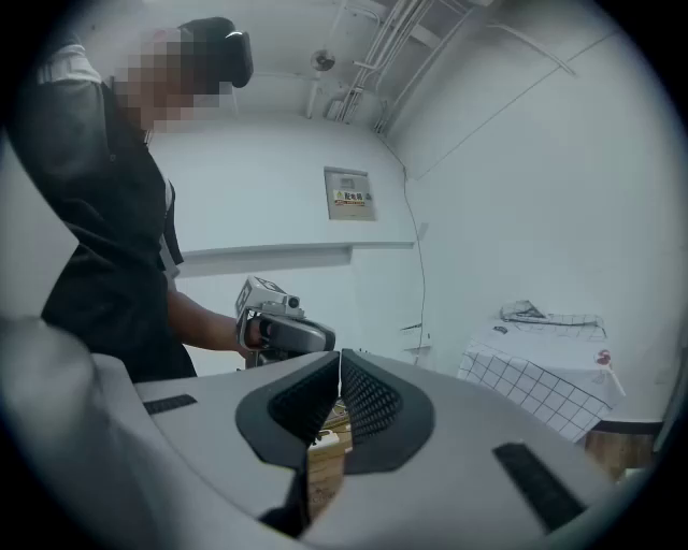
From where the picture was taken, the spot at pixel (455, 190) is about 1174 millimetres away.
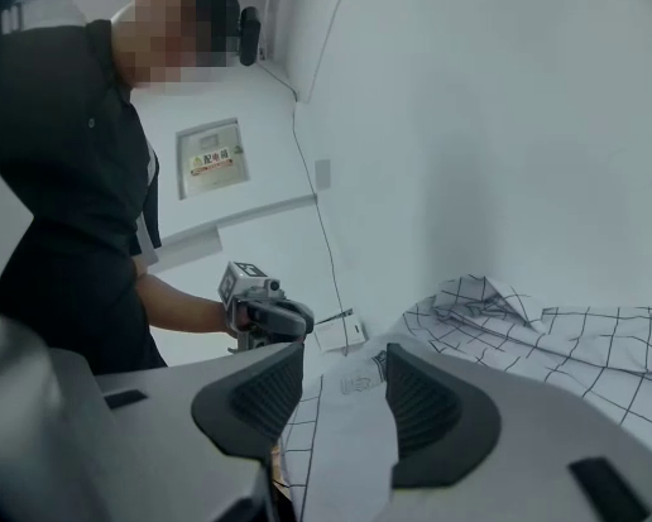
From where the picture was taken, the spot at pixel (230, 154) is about 1211 millimetres away.
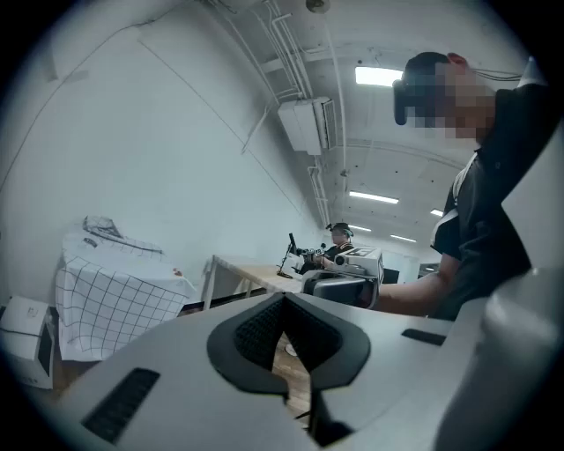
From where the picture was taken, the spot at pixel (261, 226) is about 2335 millimetres away.
